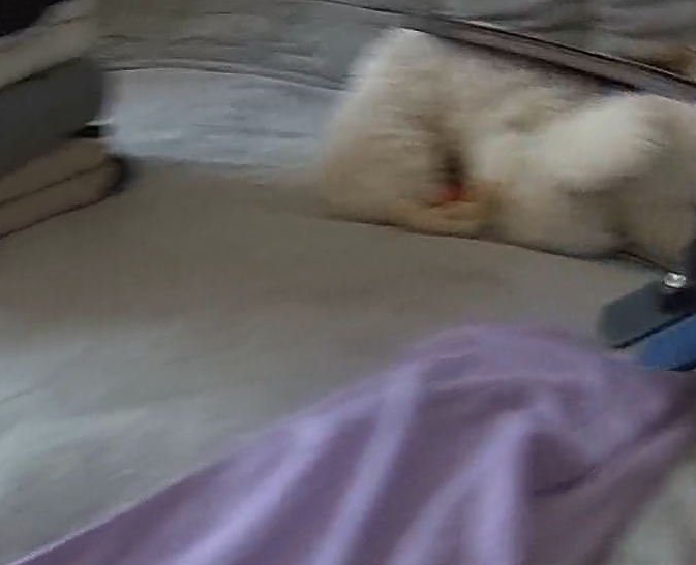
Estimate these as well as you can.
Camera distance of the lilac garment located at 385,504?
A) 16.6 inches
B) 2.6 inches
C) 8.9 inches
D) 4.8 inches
C)
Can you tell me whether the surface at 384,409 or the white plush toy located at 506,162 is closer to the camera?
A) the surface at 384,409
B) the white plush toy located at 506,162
A)
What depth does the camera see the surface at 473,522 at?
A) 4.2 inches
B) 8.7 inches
B)
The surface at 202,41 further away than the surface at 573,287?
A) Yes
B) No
A)
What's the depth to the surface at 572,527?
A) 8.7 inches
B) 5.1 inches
A)
